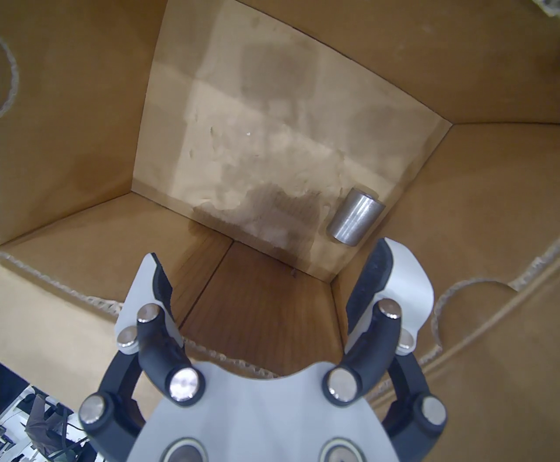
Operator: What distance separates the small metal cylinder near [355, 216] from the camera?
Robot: Looks like 223 mm.
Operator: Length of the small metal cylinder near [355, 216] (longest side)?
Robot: It comes to about 63 mm.
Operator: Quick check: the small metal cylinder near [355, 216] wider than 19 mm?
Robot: yep
